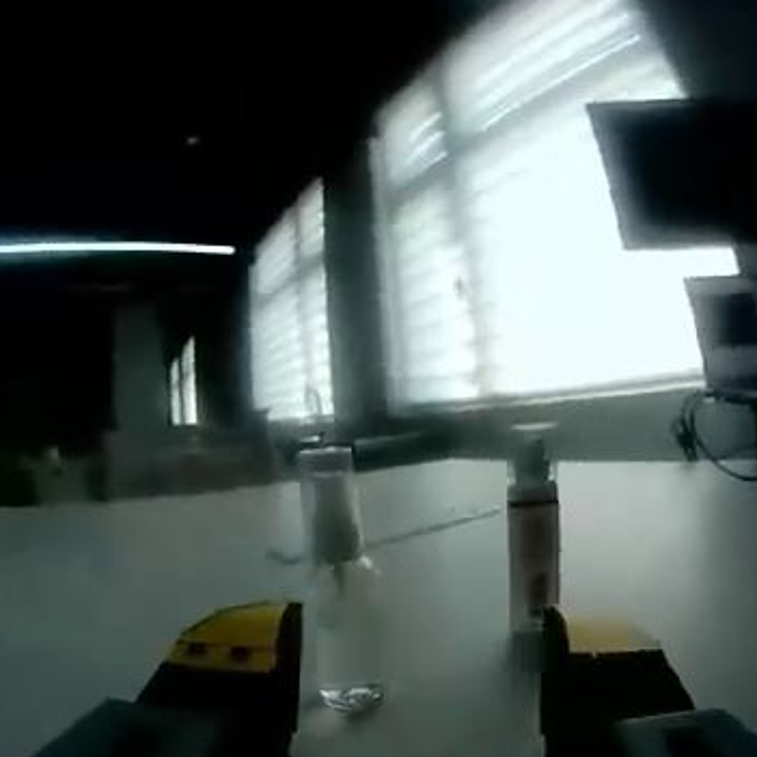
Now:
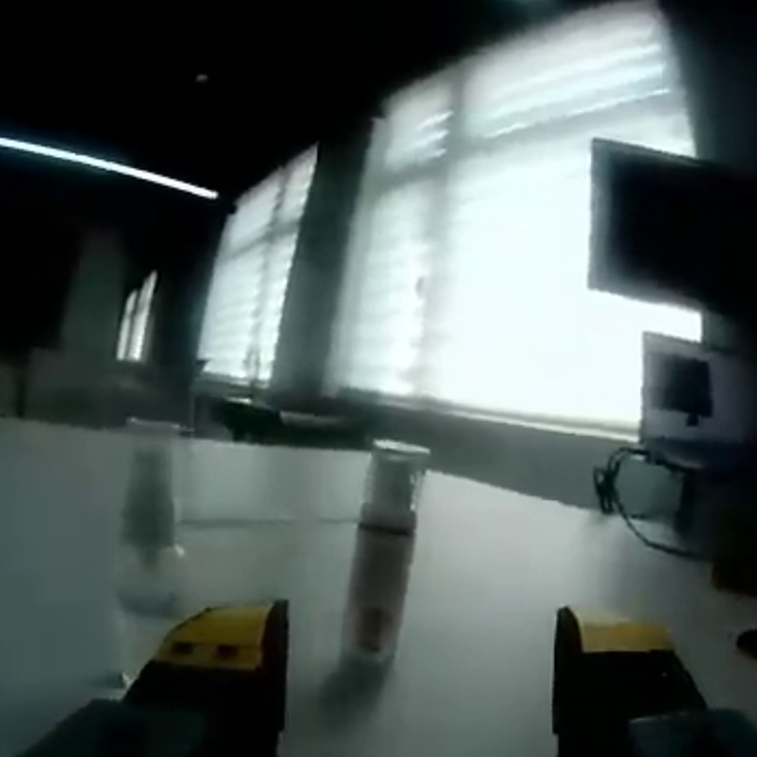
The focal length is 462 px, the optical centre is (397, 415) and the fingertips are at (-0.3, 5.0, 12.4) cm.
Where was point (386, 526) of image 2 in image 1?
[534, 499]
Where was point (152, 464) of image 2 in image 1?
[332, 488]
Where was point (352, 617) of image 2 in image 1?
[520, 587]
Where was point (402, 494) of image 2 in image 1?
[541, 469]
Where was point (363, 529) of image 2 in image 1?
[514, 507]
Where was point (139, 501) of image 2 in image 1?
[325, 520]
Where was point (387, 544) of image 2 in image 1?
[538, 515]
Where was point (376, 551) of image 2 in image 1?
[530, 523]
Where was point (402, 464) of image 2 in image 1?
[536, 442]
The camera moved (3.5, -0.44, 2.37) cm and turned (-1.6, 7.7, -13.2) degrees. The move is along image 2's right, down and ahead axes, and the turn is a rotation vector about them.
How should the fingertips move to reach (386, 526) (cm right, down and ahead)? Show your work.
Match in image 1: (534, 499)
Lens distortion: too large to triangulate
Depth by eye ≈ 21.4 cm
Right of the camera ≈ -0.5 cm
Down from the camera ≈ 5.3 cm
Offset = (right, down, depth) − fingertips = (-0.5, 5.3, 21.4) − (-0.3, 5.0, 12.4) = (-0.2, 0.3, 9.0) cm
Between the fingers? no
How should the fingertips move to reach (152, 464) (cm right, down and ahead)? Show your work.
Match in image 1: (332, 488)
Lens distortion: too large to triangulate
Depth by eye ≈ 15.8 cm
Right of the camera ≈ -9.4 cm
Down from the camera ≈ 1.9 cm
Offset = (right, down, depth) − fingertips = (-9.4, 1.9, 15.8) − (-0.3, 5.0, 12.4) = (-9.1, -3.1, 3.4) cm
Between the fingers? no
